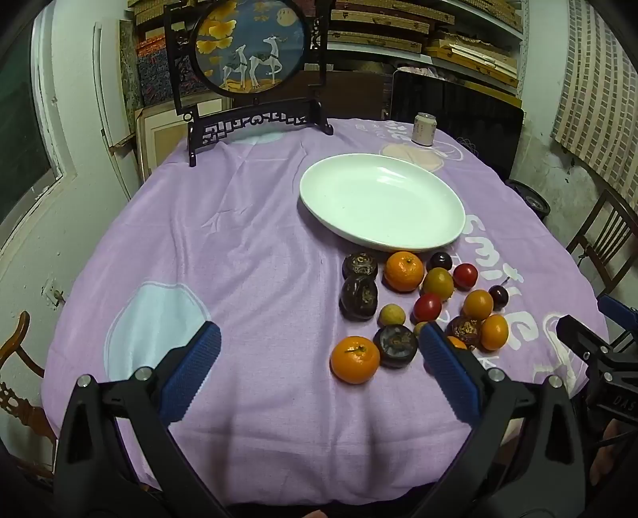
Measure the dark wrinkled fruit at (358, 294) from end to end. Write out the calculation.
Actual size ≈ 4.2 cm
Edges: (358, 319), (359, 275)
Apparent size = √((359 - 358)² + (319 - 275)²) = 44 px
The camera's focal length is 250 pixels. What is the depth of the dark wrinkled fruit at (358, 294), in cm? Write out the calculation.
Distance from the camera = focal length × actual size / apparent size = 250 × 4.2 / 44 = 23.9 cm
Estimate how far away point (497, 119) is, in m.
1.069
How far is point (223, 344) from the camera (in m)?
0.207
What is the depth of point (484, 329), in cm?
19.9
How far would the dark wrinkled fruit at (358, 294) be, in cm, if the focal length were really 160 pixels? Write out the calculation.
Distance from the camera = focal length × actual size / apparent size = 160 × 4.2 / 44 = 15.3 cm
